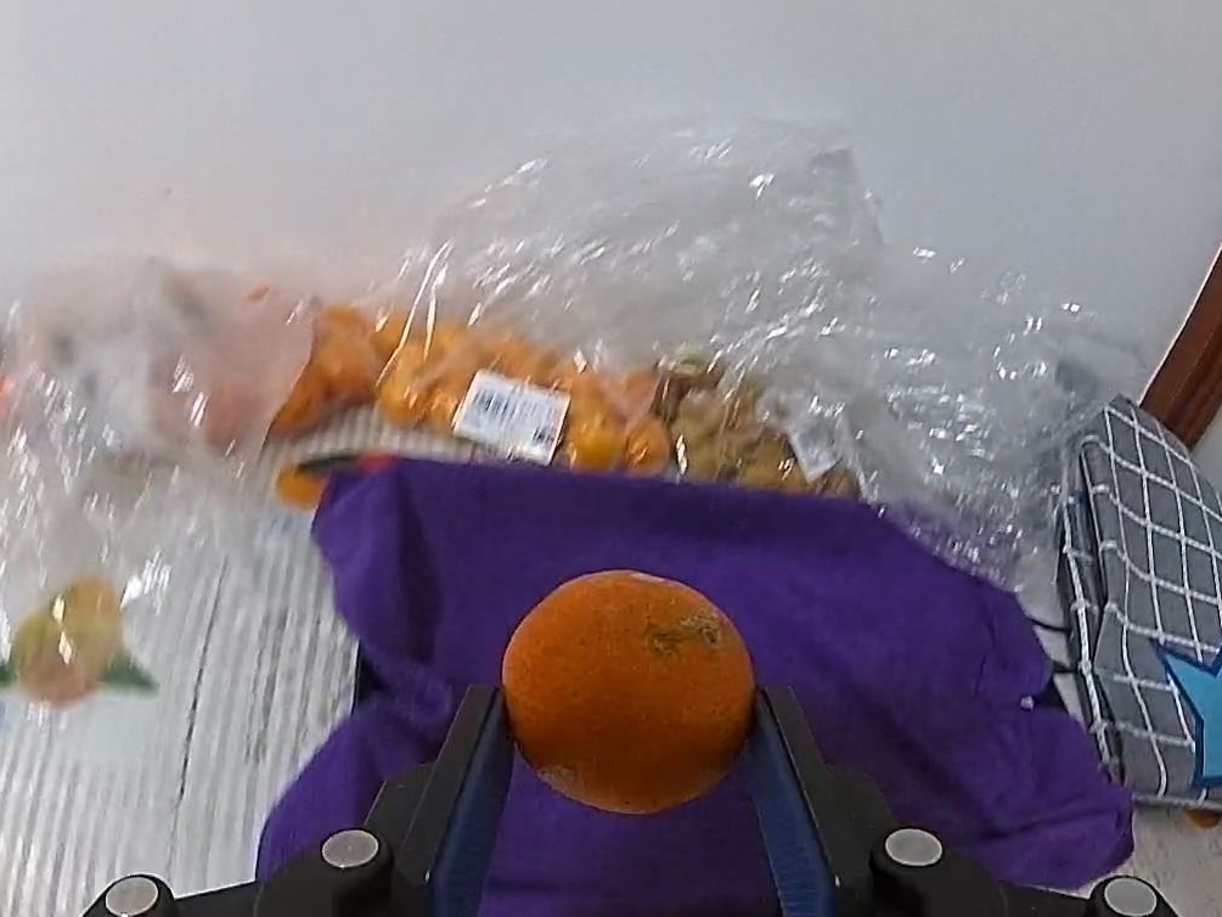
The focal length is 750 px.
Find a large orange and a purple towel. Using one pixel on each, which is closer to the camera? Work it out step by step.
Large orange: at (630, 684), depth: about 10.5 cm
Purple towel: at (921, 673), depth: about 36.2 cm
Depths: 10.5 < 36.2
Closer: large orange
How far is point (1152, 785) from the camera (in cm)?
31.4
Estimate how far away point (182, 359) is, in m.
0.309
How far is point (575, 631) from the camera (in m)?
0.109
